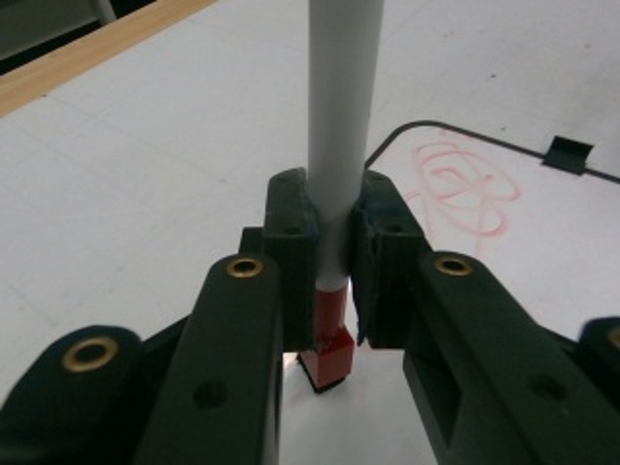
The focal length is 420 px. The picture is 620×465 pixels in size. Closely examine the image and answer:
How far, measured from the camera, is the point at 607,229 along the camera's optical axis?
15.9 centimetres

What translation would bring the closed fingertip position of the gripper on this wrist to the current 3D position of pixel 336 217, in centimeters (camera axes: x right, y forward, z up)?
(0.2, -1.6, -0.1)

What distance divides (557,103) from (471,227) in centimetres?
10.8

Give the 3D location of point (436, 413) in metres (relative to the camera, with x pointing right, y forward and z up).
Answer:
(0.022, 0.073, -0.032)

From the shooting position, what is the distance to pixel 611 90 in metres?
0.224

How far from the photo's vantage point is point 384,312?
82 millimetres

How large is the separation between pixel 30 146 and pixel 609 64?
0.326 metres

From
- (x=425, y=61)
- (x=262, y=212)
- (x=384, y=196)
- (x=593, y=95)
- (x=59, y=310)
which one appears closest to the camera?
(x=384, y=196)

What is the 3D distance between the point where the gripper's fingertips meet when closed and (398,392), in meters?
0.059

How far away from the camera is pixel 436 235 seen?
6.37 inches

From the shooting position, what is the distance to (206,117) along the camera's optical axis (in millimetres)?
230

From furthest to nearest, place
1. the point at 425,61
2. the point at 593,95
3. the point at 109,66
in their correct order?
the point at 109,66, the point at 425,61, the point at 593,95

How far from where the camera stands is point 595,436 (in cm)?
4.4

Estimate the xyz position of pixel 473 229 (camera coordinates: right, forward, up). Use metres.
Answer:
(0.063, 0.163, 0.001)

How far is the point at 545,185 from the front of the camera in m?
0.176

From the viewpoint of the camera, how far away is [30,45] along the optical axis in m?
1.317

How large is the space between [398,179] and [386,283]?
0.111 meters

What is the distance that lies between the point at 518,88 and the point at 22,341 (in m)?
0.259

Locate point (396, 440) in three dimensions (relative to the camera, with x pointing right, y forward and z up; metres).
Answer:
(0.024, 0.116, -0.057)

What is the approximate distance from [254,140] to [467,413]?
0.179 metres

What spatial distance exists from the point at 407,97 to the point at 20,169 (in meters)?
0.206

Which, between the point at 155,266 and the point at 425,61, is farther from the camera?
the point at 425,61

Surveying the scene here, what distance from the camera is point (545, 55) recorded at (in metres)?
0.252

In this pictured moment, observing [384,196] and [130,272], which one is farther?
[130,272]

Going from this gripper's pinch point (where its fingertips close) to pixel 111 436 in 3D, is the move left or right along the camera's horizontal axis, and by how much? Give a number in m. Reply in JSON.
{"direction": "left", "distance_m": 0.027}

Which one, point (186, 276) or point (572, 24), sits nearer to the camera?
point (186, 276)

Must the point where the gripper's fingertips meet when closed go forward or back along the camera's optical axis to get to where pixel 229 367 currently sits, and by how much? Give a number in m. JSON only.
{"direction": "back", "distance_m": 0.054}
